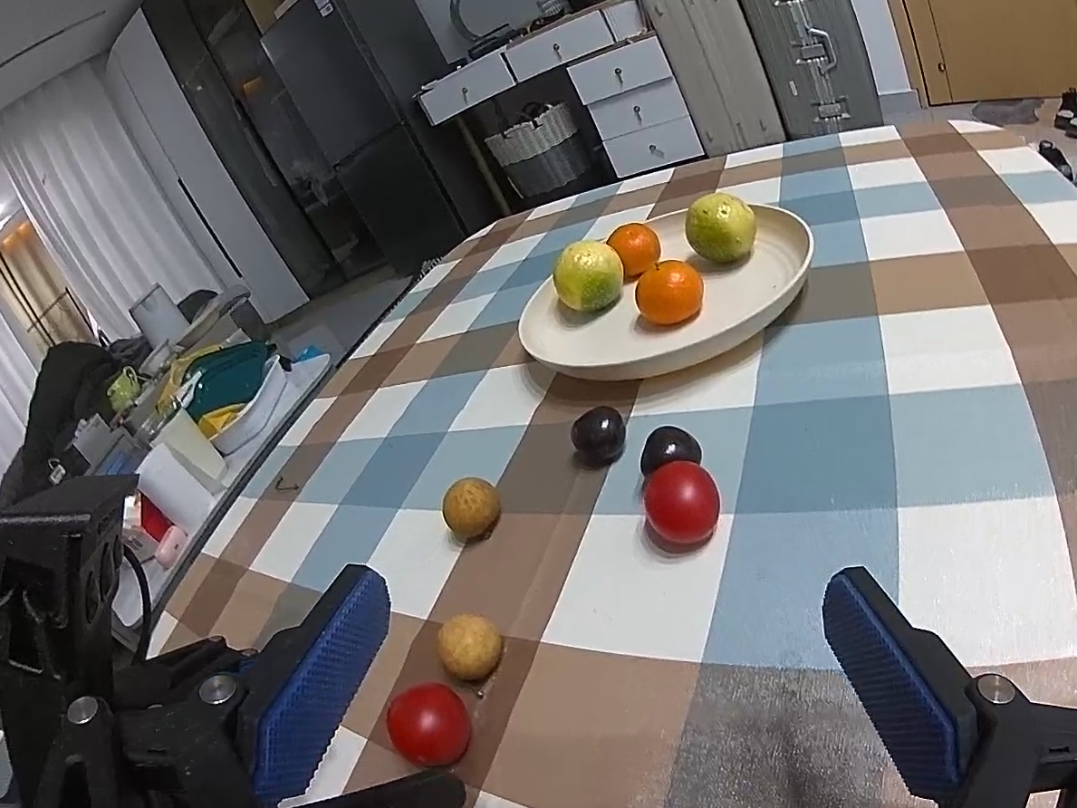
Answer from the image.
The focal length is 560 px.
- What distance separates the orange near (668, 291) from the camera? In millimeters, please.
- Roughly 314 millimeters from the viewpoint.
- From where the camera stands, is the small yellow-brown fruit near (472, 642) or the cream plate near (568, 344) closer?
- The small yellow-brown fruit is nearer.
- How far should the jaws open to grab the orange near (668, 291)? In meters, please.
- Close to 0.039 meters.
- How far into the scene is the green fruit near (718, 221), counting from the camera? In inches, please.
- 13.2 inches or so.
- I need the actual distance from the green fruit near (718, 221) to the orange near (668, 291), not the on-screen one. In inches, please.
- Around 2.6 inches, point to point.
